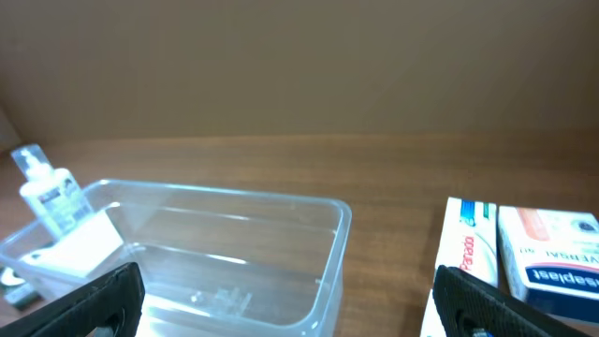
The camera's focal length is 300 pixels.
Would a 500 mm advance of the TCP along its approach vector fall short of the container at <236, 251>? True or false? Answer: False
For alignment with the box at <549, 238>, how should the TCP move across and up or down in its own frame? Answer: 235 mm to the right, 105 mm down
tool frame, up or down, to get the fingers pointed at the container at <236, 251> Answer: Down
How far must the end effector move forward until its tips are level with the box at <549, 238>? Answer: 157 mm
